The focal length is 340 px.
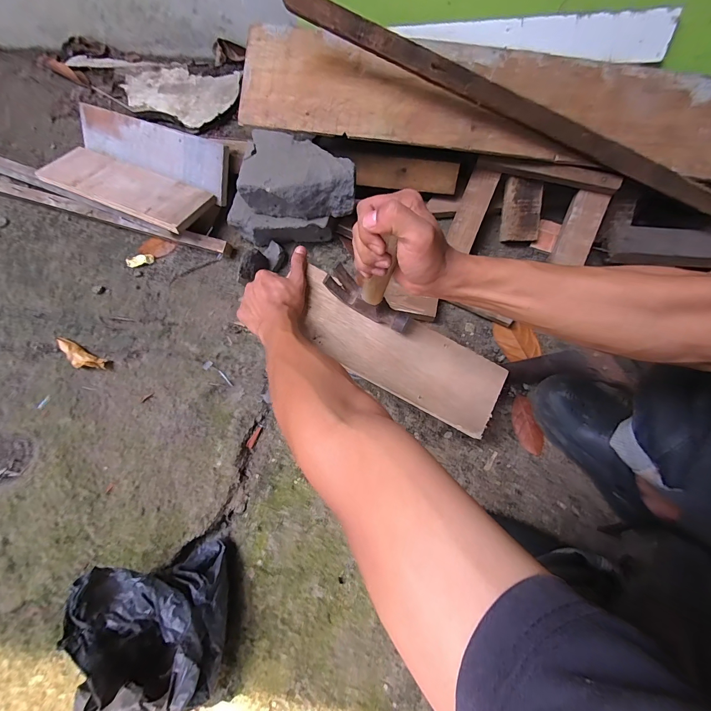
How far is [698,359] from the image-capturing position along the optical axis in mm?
286

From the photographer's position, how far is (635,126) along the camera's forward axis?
1.846ft

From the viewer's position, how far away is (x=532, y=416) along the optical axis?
1.938ft

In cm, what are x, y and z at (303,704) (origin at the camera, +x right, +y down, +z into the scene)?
(-7.6, 50.8, 49.2)

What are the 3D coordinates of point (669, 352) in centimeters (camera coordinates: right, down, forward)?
(26.9, -0.3, 28.9)

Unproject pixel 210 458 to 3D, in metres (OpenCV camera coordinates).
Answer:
(-0.257, 0.182, 0.596)

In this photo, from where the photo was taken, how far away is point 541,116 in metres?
0.53

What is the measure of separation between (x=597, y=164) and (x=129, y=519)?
0.99 metres

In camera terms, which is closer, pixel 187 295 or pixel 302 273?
pixel 302 273

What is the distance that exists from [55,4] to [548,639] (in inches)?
52.18

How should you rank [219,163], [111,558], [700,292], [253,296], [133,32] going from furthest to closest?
[133,32] > [219,163] > [111,558] > [253,296] > [700,292]

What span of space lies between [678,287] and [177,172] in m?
0.80

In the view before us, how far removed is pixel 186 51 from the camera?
808 millimetres

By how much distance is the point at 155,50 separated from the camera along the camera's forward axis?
81.5 cm

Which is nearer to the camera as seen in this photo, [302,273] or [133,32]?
[302,273]

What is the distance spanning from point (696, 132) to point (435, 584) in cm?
83.9

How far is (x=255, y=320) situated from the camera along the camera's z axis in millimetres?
455

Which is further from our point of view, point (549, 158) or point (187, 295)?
point (187, 295)

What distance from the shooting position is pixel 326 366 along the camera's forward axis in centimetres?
29.3

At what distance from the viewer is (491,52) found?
0.57 metres

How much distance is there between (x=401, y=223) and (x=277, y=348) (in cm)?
16.4

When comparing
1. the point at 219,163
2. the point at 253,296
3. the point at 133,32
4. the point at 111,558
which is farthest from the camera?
the point at 133,32

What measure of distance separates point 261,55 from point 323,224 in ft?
0.95
